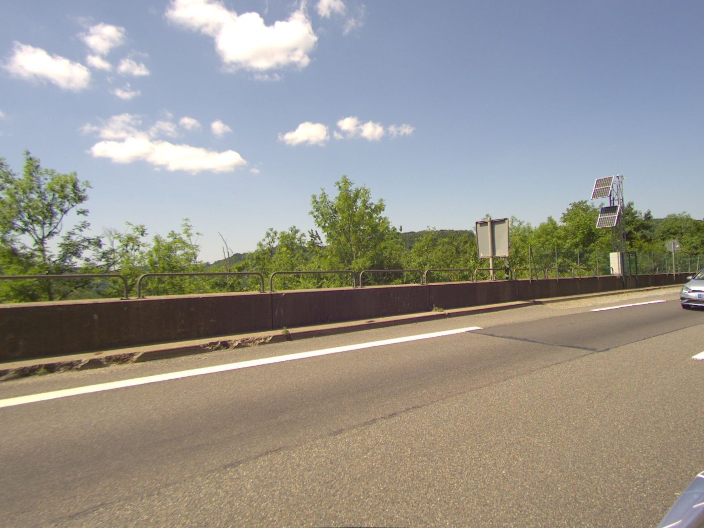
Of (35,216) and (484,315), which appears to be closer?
(484,315)

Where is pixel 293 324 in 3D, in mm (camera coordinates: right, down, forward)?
(-1201, 1207, 9018)

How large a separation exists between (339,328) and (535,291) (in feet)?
32.6

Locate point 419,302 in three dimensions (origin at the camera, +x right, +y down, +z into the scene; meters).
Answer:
(1.83, 0.99, 11.72)

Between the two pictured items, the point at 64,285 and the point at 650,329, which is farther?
the point at 64,285

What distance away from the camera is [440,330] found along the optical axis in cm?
929

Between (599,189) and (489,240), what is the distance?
46.6 ft

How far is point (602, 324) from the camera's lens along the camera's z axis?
1026 cm

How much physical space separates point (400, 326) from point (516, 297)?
710cm

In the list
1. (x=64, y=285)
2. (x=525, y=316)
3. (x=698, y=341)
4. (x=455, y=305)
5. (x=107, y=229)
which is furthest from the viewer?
(x=107, y=229)

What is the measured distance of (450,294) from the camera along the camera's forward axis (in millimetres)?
12640

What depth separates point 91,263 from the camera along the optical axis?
61.4ft

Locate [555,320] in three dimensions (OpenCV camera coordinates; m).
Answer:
(5.07, 1.36, 10.77)

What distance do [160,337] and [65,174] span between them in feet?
49.5

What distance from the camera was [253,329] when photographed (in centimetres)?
844

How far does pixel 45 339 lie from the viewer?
6287mm

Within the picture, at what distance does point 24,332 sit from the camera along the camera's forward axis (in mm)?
6137

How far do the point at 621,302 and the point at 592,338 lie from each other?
8.55 meters

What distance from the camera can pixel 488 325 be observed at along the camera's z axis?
1016 centimetres

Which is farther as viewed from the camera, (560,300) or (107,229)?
(107,229)

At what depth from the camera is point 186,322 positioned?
759 cm

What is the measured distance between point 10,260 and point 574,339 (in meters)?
20.5

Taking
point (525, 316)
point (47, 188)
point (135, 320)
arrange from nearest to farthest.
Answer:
point (135, 320) < point (525, 316) < point (47, 188)
